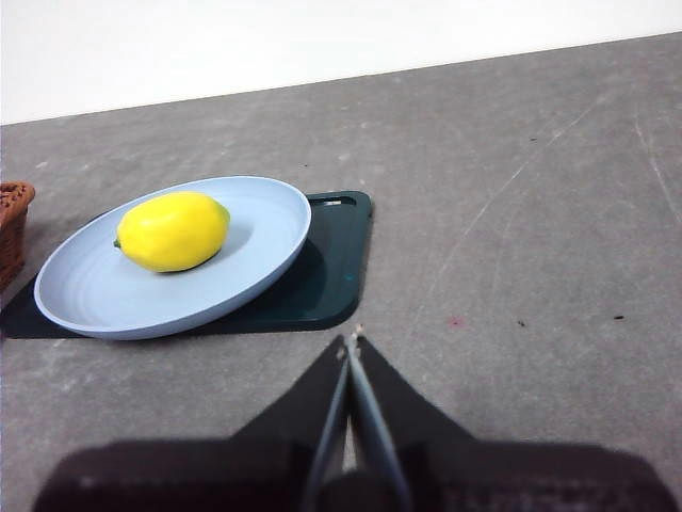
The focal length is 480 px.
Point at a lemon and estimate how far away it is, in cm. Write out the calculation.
Location: (172, 229)
Edges: (172, 192), (172, 271)
Size in the image = 271 - 192 = 79 px
Physical size ~ 5.7 cm
Depth = focal length * physical size / size in the image = 480 * 5.7 / 79 = 34.6 cm
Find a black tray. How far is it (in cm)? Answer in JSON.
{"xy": [329, 272], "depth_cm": 33.7}
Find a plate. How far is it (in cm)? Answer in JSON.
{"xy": [268, 241], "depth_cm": 36.9}
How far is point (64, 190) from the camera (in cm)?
54.1
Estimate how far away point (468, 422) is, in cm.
23.3
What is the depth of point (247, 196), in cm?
41.5
